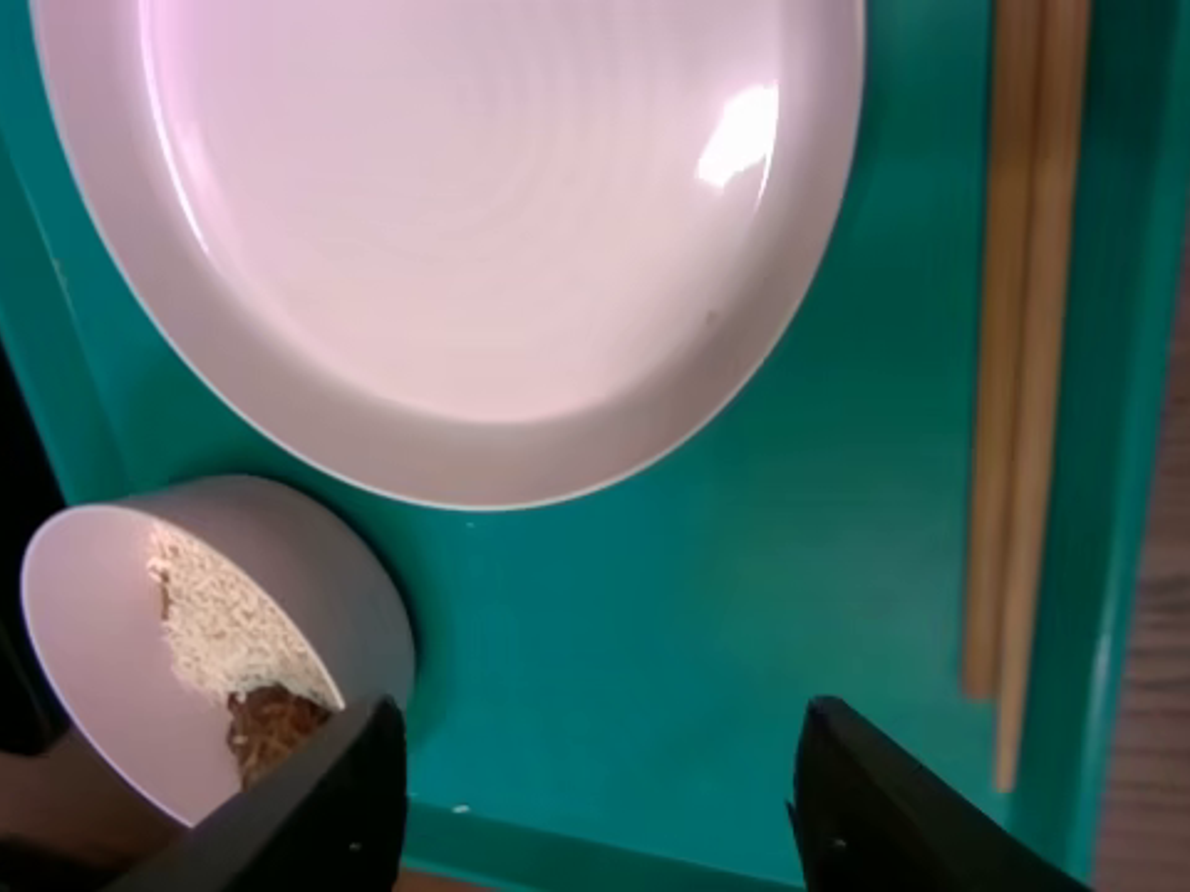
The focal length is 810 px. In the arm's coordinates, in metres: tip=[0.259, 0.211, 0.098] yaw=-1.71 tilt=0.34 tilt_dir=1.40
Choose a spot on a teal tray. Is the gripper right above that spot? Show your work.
Teal tray: at (645, 610)
Where the gripper would land: (751, 420)
Error right in the image ≈ -0.024 m
Error up in the image ≈ -0.059 m
Image right, in the arm's axes = (cos(yaw), sin(yaw)) = (cos(-1.71), sin(-1.71)) = (-0.139, -0.990)
Image up, in the arm's axes = (-sin(yaw), cos(yaw)) = (0.990, -0.139)
Move = error right * image right + error up * image up = -0.024 * (-0.139, -0.990) + (-0.059) * (0.990, -0.139) = (-0.055, 0.032) m
Target = tip + move = (0.259, 0.211) + (-0.055, 0.032) = (0.204, 0.243) m
Length of the move = sqrt((-0.055)^2 + 0.032^2) = 0.064 m
Lined up (within 0.02 m)? 0.064 >= 0.02, so no
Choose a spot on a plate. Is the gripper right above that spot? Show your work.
Plate: at (464, 211)
Where the gripper would land: (751, 420)
Error right in the image ≈ -0.070 m
Error up in the image ≈ 0.044 m
Image right, in the arm's axes = (cos(yaw), sin(yaw)) = (cos(-1.71), sin(-1.71)) = (-0.139, -0.990)
Image up, in the arm's axes = (-sin(yaw), cos(yaw)) = (0.990, -0.139)
Move = error right * image right + error up * image up = -0.070 * (-0.139, -0.990) + 0.044 * (0.990, -0.139) = (0.053, 0.063) m
Target = tip + move = (0.259, 0.211) + (0.053, 0.063) = (0.312, 0.274) m
Length of the move = sqrt(0.053^2 + 0.063^2) = 0.082 m
Lined up (within 0.02 m)? 0.082 >= 0.02, so no
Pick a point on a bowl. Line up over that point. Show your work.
Bowl: at (149, 722)
Where the gripper would land: (751, 420)
Error right in the image ≈ -0.183 m
Error up in the image ≈ -0.122 m
Image right, in the arm's axes = (cos(yaw), sin(yaw)) = (cos(-1.71), sin(-1.71)) = (-0.139, -0.990)
Image up, in the arm's axes = (-sin(yaw), cos(yaw)) = (0.990, -0.139)
Move = error right * image right + error up * image up = -0.183 * (-0.139, -0.990) + (-0.122) * (0.990, -0.139) = (-0.095, 0.198) m
Target = tip + move = (0.259, 0.211) + (-0.095, 0.198) = (0.164, 0.409) m
Length of the move = sqrt((-0.095)^2 + 0.198^2) = 0.220 m
Lined up already (within 0.02 m)? 0.220 >= 0.02, so no
